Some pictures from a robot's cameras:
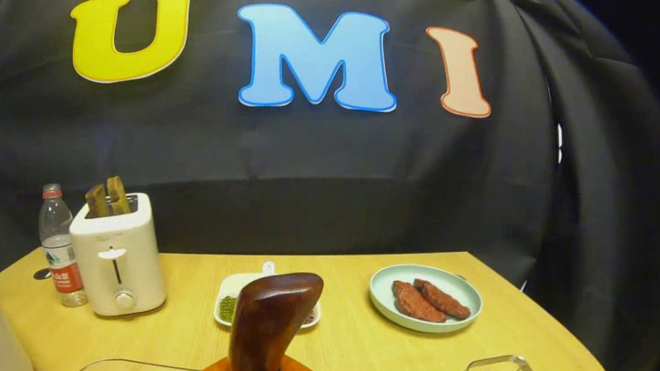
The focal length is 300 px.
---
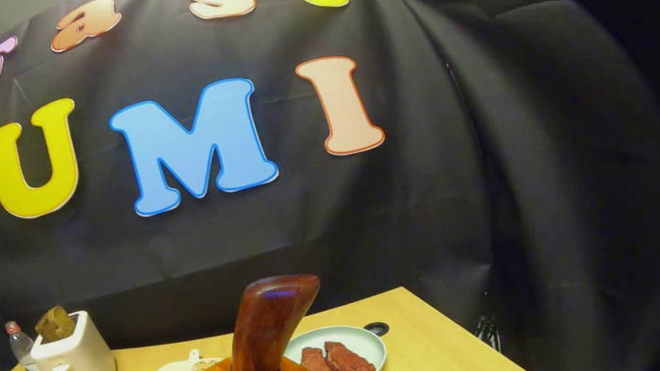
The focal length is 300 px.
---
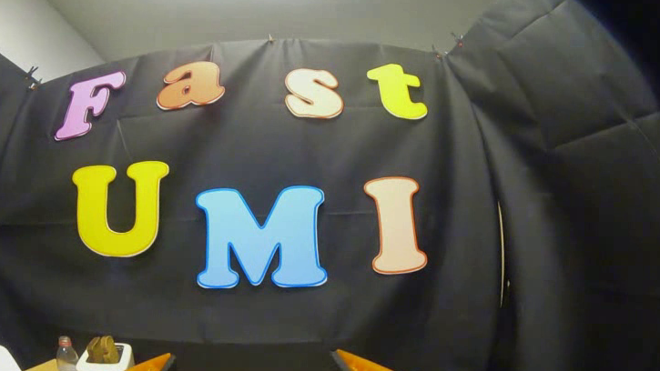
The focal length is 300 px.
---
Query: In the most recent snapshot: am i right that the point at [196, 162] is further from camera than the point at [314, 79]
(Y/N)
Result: N
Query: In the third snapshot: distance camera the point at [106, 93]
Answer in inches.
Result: The camera is 31.4 inches from the point at [106, 93].
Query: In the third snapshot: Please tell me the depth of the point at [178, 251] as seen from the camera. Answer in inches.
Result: It's about 27.2 inches away.
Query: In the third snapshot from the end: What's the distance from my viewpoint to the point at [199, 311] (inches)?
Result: About 14.3 inches.
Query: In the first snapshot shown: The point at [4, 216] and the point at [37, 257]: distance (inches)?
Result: My estimate is 7.0 inches.
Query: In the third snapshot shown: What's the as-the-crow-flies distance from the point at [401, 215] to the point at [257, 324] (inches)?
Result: ~21.1 inches
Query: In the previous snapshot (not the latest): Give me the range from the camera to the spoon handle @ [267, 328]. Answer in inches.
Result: About 3.3 inches.
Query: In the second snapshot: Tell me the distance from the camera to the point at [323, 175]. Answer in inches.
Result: Approximately 27.5 inches.
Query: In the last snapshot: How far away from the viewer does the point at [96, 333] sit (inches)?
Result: I'd estimate 21.4 inches.
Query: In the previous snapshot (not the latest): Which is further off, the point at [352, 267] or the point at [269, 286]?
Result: The point at [352, 267] is the more distant one.
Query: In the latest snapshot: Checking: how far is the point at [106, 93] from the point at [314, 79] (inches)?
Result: The distance is about 29.8 inches.
